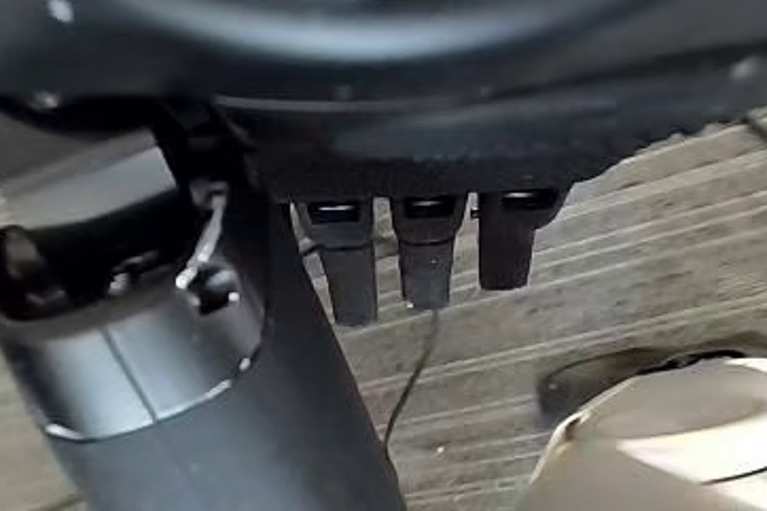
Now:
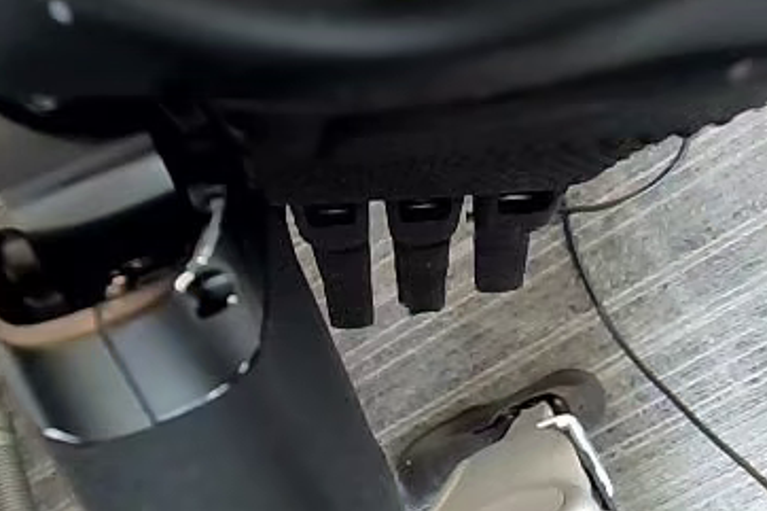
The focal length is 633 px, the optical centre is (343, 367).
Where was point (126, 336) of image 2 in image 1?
moved
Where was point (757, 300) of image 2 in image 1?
out of view
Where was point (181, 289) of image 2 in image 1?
moved
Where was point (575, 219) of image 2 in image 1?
out of view
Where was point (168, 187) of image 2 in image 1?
on the gripper
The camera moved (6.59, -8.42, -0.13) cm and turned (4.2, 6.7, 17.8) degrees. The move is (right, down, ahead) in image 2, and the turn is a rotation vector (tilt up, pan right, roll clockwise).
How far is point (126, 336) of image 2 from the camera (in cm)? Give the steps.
In image 1: it moved, so can't triangulate
Depth ≈ 7.0 cm
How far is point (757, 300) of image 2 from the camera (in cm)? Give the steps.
In image 1: out of view, so can't triangulate
Depth ≈ 56.4 cm
